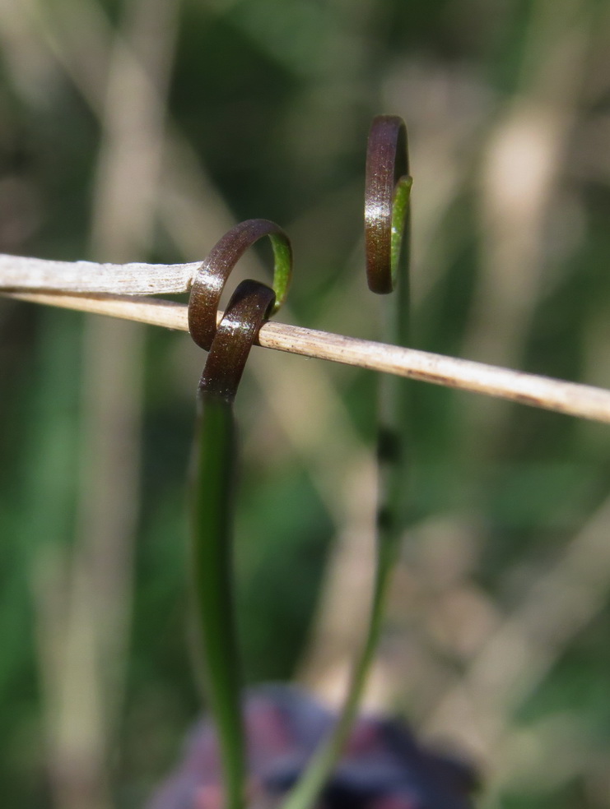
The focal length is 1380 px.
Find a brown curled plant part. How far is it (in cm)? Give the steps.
Location: (384, 201)
Opposite edges: (381, 293), (389, 115)
Size in pixels = sqrt((389 - 381)^2 + (293 - 115)^2) = 178 px
Actual size ≈ 1.0 cm
Depth = focal length * actual size / size in pixels = 1380 * 1.0 / 178 = 7.8 cm
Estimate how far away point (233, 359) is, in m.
0.076
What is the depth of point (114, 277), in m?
0.085
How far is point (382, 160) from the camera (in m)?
0.077
